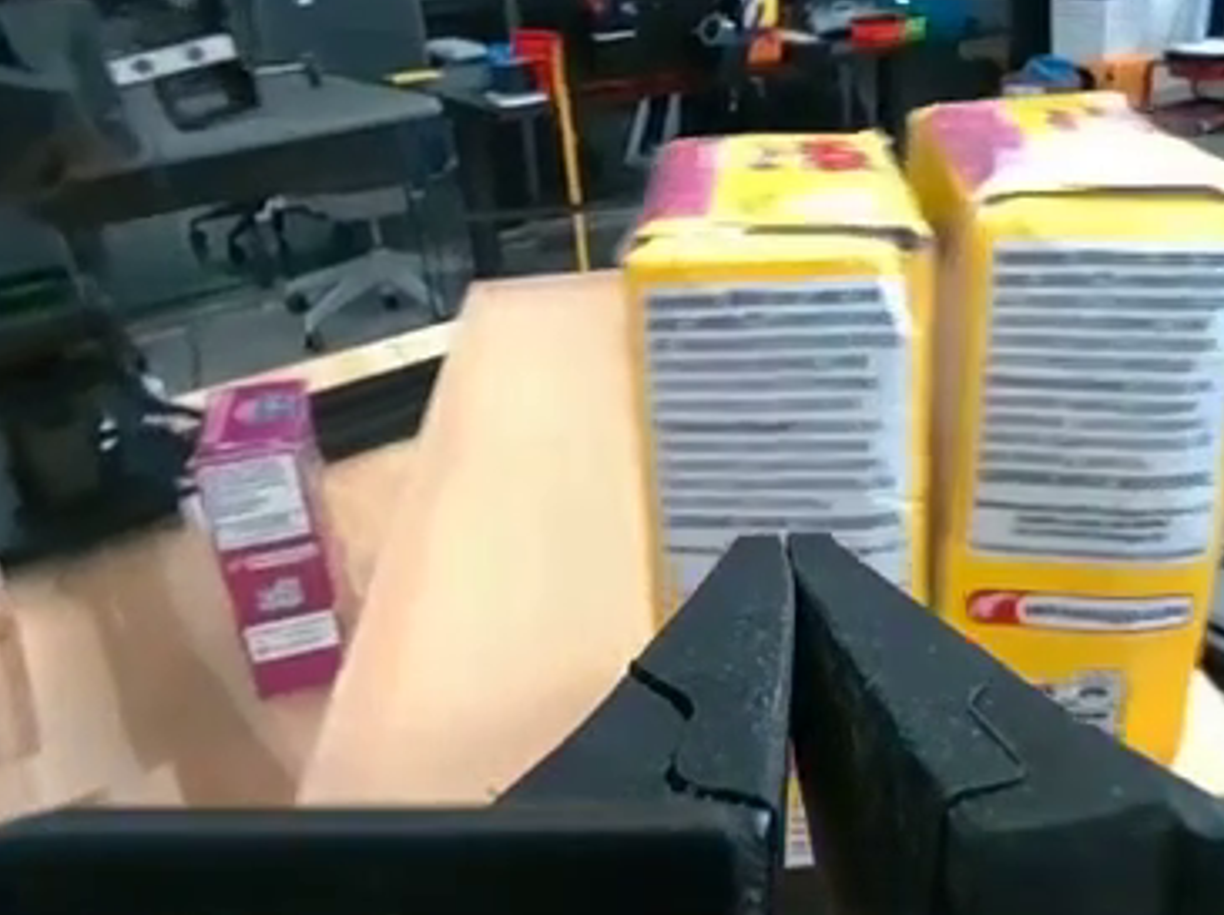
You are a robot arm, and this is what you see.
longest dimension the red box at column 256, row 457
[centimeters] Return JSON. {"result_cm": 13.8}
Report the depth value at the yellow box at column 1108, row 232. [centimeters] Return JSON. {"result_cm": 14.4}
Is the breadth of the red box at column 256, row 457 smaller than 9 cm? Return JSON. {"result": true}
